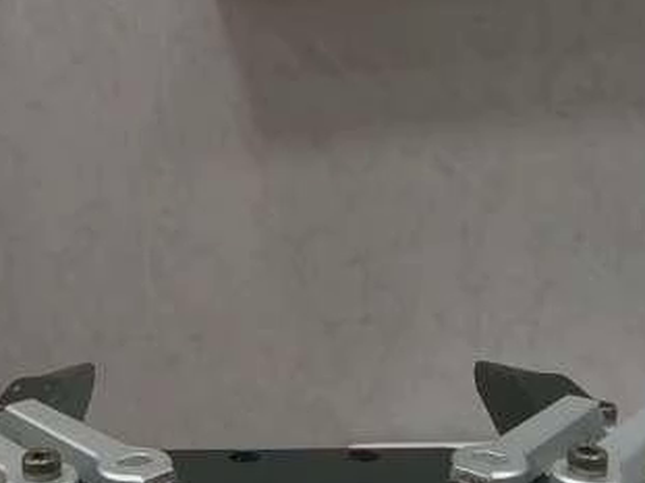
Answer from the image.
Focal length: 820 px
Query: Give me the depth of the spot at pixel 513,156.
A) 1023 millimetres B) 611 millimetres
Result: B
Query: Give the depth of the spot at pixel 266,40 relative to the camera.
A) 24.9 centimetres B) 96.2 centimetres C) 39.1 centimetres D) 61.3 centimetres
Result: D
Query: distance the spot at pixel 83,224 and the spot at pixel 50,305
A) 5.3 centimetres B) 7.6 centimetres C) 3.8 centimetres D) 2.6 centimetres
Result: B
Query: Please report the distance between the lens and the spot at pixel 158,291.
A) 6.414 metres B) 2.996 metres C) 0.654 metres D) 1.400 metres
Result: C
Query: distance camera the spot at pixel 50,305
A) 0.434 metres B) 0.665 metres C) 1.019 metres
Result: B
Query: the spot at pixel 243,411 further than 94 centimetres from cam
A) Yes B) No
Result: B
